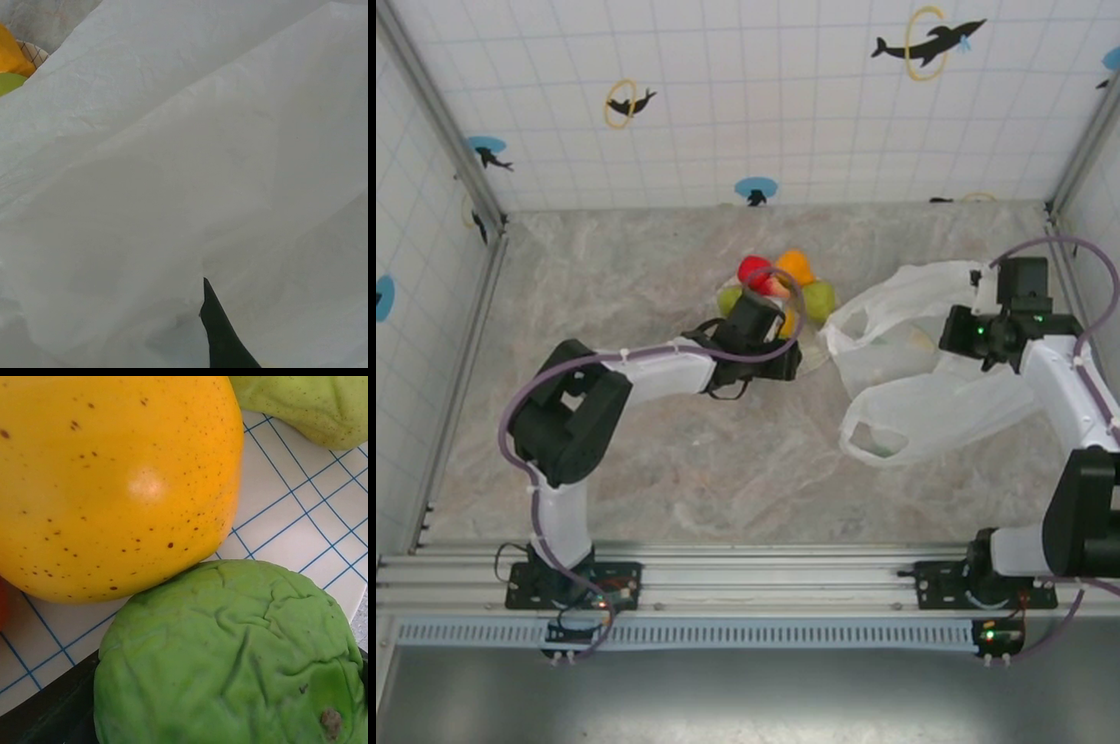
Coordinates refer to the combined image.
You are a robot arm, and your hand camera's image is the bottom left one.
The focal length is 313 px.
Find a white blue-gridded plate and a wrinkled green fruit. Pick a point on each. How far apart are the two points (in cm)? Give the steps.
White blue-gridded plate: at (313, 513), depth ≈ 14.9 cm
Wrinkled green fruit: at (225, 656), depth ≈ 6.7 cm
Offset in the image plane ≈ 5.9 cm
Depth offset = 14.9 - 6.7 = 8.2 cm
Straight-line distance = √(offset in the image plane² + depth offset²) = √(5.9² + 8.2²) = 10.1 cm
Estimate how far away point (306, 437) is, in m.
0.155
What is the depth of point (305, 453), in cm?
15.3
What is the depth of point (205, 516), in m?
0.070
